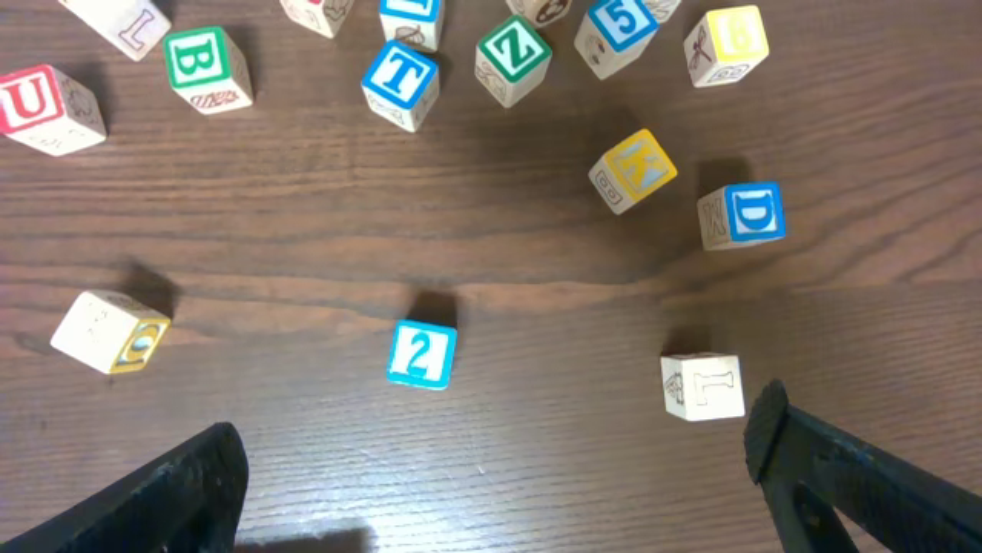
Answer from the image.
If you index the photo as a matrix with rows counted from the top, does the white block at [700, 377] sit in an earlier row than the yellow-faced cube at [632, 171]?
=> No.
To slide the yellow block at [734, 22] away from the centre of the photo, which side of it should I push, left or right?
=> Left.
If pixel rows were numbered from the bottom of the photo upward, which of the yellow block at [734, 22] or the white block at [700, 377] would sit on a higher-numbered row?
=> The yellow block.
Sorting the yellow-faced cube at [632, 171] and the yellow block at [734, 22] by pixel row counted from the top, largest first, which ends up first in the list: the yellow block at [734, 22] or the yellow-faced cube at [632, 171]?
=> The yellow-faced cube.
If this photo were flipped vertically, which side would the white block at [700, 377] be on, right or left?
=> Right.
